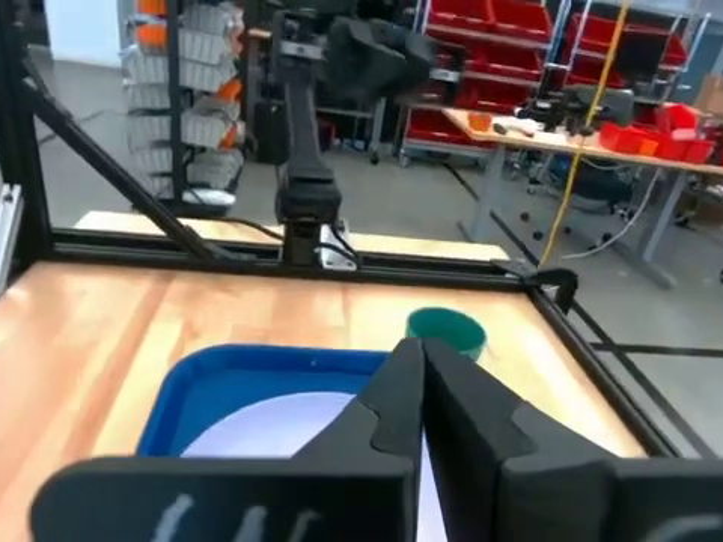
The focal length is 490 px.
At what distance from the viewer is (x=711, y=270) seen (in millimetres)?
2861

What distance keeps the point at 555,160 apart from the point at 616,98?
1.679 feet

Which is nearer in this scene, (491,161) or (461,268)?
(461,268)

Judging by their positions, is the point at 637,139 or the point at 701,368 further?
the point at 637,139

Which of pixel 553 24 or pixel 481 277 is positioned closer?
pixel 481 277

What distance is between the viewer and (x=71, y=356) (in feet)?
1.58

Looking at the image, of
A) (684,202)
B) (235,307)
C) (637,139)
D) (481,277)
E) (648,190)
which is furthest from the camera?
(684,202)

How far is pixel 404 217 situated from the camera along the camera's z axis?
2930mm

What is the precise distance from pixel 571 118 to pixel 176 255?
7.549 feet

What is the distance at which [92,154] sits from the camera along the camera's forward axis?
22.73 inches

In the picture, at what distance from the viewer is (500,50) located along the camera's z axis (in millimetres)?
3554

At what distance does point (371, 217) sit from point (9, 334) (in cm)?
243.1

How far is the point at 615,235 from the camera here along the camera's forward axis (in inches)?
115.13

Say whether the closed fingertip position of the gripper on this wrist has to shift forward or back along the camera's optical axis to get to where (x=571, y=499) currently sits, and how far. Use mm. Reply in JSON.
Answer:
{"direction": "back", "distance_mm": 68}

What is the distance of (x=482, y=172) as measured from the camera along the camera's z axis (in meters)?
3.94

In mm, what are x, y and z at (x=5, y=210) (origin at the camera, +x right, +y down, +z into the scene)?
(-418, -71, 573)

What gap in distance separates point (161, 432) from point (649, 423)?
0.47m

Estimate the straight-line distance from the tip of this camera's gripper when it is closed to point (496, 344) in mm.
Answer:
526

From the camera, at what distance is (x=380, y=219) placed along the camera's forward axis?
285.8 centimetres

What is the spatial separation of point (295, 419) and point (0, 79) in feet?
1.60

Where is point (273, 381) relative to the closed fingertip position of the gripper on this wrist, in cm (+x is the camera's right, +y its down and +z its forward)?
(-10.2, 9.3, 38.3)

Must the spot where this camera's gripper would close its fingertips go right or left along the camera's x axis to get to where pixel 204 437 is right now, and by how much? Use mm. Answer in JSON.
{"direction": "left", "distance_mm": 133}

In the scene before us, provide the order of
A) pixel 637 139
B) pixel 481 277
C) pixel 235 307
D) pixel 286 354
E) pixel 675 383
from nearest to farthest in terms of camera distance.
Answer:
pixel 286 354, pixel 235 307, pixel 481 277, pixel 675 383, pixel 637 139

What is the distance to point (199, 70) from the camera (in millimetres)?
2206

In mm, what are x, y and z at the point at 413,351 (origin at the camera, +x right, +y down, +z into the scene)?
(10, 16, 97)

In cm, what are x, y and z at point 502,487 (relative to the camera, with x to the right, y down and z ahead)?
(1.7, 2.5, 5.6)

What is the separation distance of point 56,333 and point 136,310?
0.269 ft
